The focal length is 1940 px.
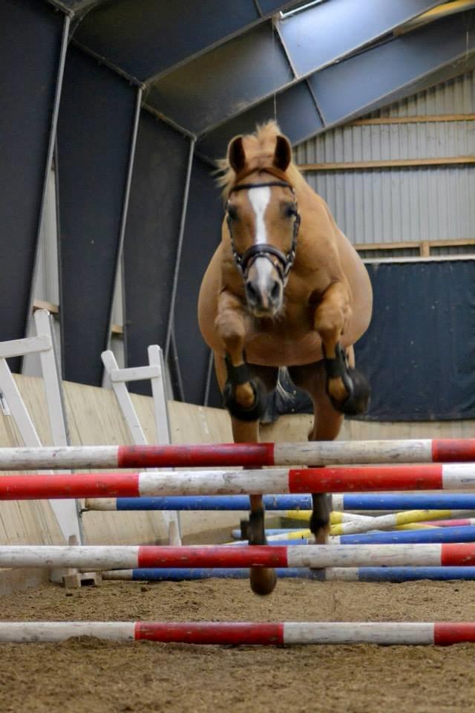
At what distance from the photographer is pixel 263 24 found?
25187 mm

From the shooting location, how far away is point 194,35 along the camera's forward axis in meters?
21.3

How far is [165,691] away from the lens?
652 cm

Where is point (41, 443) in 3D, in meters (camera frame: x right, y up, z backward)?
(-1.35, -0.60, -13.37)

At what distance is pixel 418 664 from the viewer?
23.9ft

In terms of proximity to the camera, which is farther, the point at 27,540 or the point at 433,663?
the point at 27,540

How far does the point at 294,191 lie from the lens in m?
7.88

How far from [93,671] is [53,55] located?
11018 mm

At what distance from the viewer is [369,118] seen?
34125 mm

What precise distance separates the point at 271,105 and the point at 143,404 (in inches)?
403

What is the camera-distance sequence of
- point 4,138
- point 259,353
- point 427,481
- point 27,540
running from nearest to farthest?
point 427,481 → point 259,353 → point 27,540 → point 4,138

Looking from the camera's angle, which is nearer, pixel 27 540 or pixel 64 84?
pixel 27 540

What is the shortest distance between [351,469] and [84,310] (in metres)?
13.8

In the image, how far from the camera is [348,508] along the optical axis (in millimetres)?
10508

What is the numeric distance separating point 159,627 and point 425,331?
24.1 m

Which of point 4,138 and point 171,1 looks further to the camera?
point 171,1

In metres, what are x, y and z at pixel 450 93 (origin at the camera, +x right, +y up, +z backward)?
(3.72, 4.59, -33.94)

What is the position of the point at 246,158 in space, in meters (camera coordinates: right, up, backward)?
(0.03, 0.79, -7.79)

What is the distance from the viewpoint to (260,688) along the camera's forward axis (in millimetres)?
6629

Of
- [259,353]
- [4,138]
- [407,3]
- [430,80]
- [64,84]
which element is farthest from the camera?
[430,80]

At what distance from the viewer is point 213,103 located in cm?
2556

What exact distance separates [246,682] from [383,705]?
1.01m

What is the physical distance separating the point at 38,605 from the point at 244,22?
11.2 meters
